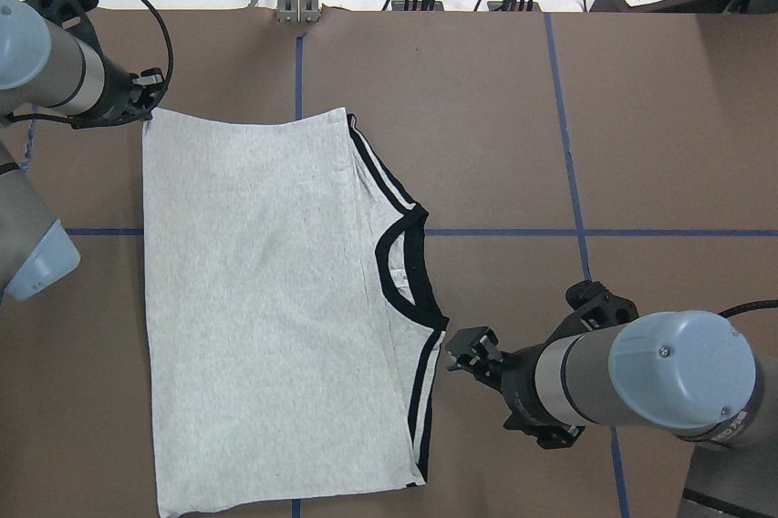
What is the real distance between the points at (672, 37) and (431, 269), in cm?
58.2
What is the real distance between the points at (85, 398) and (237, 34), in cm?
61.7
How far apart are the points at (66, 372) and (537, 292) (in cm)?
63.6
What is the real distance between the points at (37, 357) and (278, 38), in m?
0.611
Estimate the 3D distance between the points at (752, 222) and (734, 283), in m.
0.102
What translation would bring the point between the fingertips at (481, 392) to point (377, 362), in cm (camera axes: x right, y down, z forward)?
-10.7, -2.5, 10.3
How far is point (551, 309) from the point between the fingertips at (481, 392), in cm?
21.3
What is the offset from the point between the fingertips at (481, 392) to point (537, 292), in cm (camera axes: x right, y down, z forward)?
11.7, -11.7, 15.0
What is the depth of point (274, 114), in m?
0.973
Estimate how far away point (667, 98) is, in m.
0.986
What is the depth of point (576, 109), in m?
0.980
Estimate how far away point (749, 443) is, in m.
0.446
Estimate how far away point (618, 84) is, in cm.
98.9
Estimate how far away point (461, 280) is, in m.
0.875
